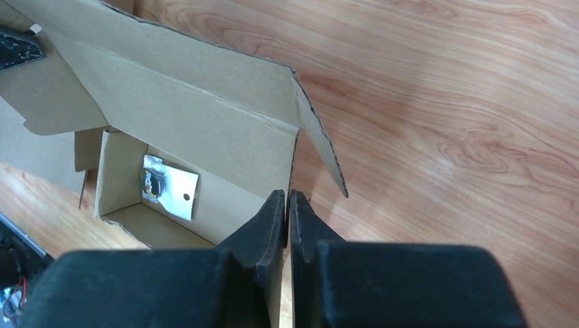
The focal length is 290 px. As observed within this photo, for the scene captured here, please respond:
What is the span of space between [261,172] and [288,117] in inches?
2.16

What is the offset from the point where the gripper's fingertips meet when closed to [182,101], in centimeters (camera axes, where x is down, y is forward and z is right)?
(-5.2, 1.5, -5.2)

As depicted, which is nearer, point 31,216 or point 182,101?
point 182,101

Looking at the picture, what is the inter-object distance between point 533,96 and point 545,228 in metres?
0.088

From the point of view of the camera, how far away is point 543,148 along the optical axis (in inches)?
7.43

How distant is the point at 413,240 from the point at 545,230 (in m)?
0.083

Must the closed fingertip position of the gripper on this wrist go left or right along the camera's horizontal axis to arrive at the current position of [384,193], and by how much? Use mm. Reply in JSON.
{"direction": "right", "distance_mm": 83}

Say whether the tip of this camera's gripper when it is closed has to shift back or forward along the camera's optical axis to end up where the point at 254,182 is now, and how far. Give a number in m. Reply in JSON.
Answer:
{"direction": "forward", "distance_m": 0.044}

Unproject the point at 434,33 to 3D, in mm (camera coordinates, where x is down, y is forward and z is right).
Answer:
(-90, 204, 104)

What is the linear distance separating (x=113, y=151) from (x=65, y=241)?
0.225m

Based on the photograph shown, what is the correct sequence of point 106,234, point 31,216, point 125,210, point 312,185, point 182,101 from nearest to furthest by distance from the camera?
1. point 182,101
2. point 312,185
3. point 125,210
4. point 106,234
5. point 31,216

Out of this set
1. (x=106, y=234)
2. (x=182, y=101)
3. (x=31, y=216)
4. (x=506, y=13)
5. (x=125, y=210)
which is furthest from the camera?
(x=31, y=216)

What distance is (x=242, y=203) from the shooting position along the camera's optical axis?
277mm

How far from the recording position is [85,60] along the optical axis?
179 mm

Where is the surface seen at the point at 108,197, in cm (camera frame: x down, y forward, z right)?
(3.5, 29.2, -17.9)

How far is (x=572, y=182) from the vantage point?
0.185 meters

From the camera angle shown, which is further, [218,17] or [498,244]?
[218,17]

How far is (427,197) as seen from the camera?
0.219 m

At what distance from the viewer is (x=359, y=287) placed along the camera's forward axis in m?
0.031

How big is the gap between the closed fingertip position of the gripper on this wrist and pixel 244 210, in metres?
0.135

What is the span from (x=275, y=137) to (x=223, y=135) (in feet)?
0.121

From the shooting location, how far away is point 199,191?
0.964ft

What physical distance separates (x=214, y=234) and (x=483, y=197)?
9.34 inches

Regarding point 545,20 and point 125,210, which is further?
point 125,210

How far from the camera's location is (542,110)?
0.186 meters

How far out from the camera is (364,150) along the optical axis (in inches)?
9.15

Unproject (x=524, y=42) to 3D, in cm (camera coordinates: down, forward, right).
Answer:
(-7.7, 18.5, 15.2)
